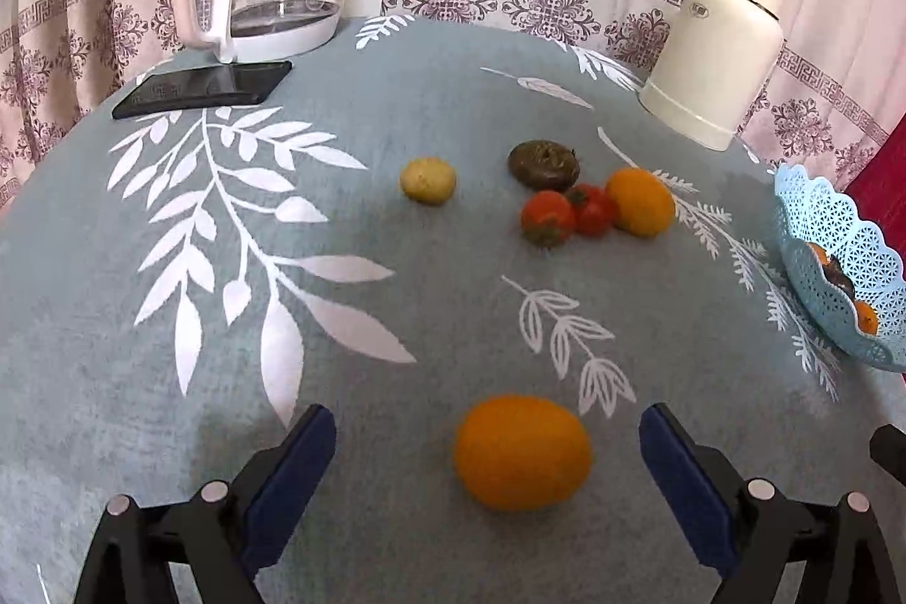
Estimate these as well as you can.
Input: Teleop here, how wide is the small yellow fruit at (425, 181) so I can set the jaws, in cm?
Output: 2.8 centimeters.
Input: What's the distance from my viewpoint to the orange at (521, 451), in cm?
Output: 10.1 centimeters.
